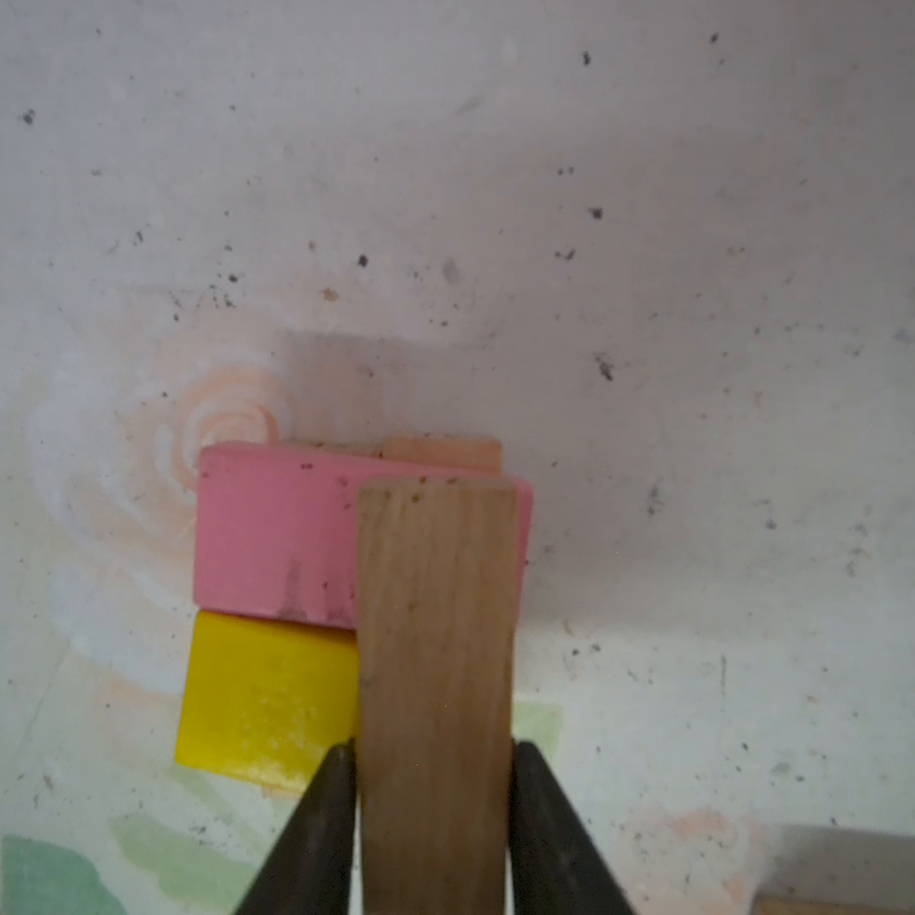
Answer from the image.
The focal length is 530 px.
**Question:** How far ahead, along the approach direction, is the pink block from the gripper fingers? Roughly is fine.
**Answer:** Roughly 0.02 metres.

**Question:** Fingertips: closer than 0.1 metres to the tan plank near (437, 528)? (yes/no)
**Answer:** Yes.

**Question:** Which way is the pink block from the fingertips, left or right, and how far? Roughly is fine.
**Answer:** Left by 0.03 metres.

